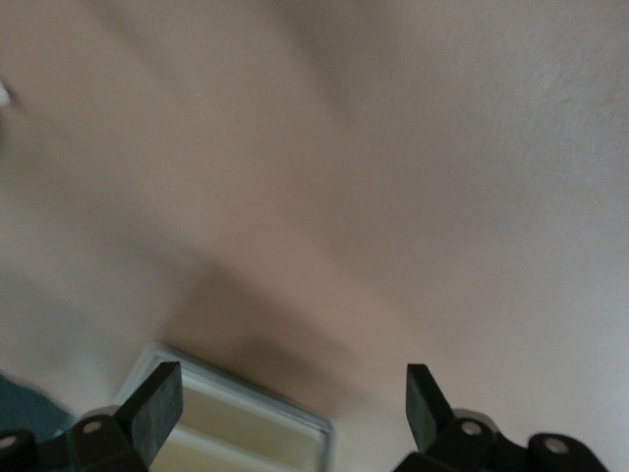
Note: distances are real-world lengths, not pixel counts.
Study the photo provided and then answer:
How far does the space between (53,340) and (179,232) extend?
0.362 metres

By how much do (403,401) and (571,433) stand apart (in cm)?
19.5

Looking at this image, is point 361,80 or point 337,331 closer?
point 361,80

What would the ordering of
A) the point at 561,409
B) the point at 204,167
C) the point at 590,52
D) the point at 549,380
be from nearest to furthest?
the point at 590,52, the point at 204,167, the point at 549,380, the point at 561,409

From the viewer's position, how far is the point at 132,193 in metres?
0.307

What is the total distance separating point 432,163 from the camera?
0.240 m

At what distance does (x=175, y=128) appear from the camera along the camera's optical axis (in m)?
0.258

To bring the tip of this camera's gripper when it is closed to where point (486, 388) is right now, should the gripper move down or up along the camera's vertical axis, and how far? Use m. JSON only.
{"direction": "down", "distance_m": 0.099}

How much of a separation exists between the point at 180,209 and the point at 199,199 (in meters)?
0.024

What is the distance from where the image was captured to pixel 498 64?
19.5cm

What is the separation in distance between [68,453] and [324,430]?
0.499 m

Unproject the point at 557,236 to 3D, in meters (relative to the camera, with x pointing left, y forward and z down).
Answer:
(-0.165, 0.260, -0.003)

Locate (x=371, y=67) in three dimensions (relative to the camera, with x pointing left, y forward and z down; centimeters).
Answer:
(-3.0, 20.8, -9.5)

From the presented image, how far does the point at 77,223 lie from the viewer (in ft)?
1.138

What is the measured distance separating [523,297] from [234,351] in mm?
319

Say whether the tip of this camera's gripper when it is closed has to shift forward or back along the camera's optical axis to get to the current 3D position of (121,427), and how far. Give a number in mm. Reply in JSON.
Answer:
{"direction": "back", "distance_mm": 52}

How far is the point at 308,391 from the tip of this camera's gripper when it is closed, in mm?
358

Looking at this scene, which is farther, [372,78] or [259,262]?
[259,262]

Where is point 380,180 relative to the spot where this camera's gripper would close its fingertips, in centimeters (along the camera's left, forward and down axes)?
(-5.3, 9.2, -10.2)

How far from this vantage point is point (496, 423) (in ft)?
1.499

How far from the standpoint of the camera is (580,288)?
0.288 m

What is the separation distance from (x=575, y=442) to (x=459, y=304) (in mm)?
237

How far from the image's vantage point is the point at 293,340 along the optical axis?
41.5cm

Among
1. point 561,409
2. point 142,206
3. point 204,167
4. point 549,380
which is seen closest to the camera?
point 204,167

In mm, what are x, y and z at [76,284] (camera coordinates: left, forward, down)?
(269, 421, 50)

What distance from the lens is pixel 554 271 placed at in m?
0.282

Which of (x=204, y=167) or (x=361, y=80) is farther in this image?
(x=204, y=167)
